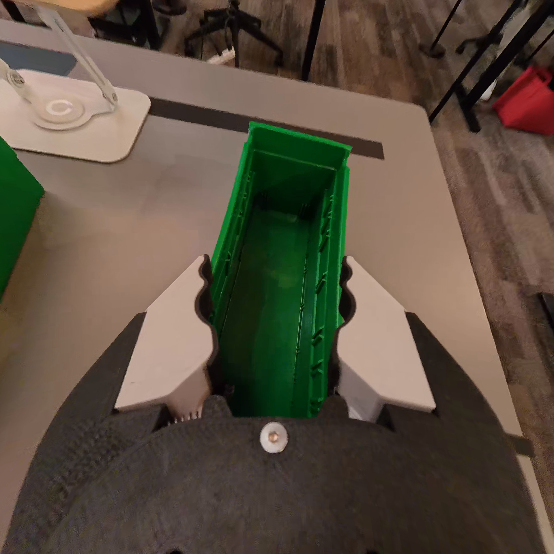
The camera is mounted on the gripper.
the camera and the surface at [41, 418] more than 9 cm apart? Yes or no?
Yes.
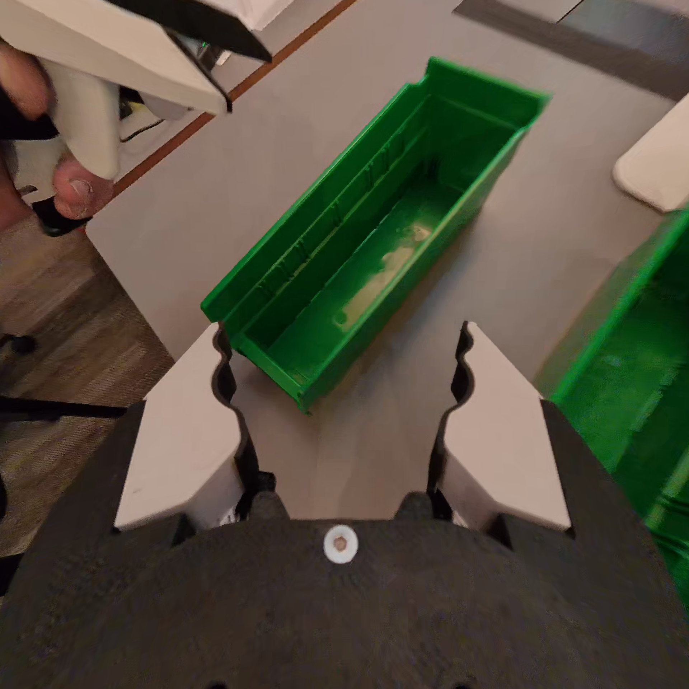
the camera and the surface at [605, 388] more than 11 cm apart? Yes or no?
Yes.
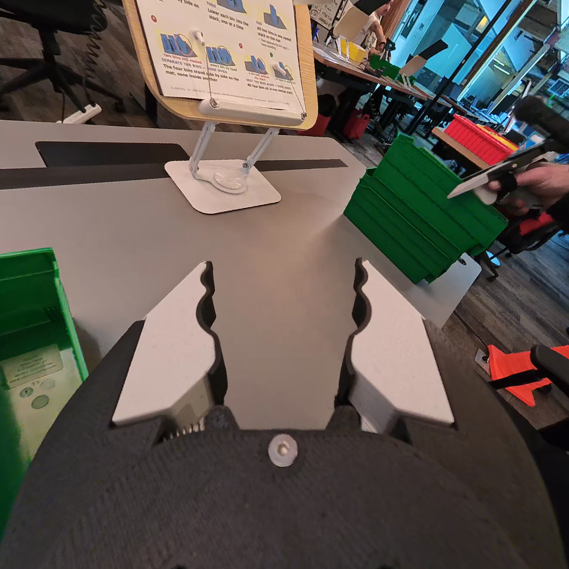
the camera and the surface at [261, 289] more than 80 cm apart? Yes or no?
No.
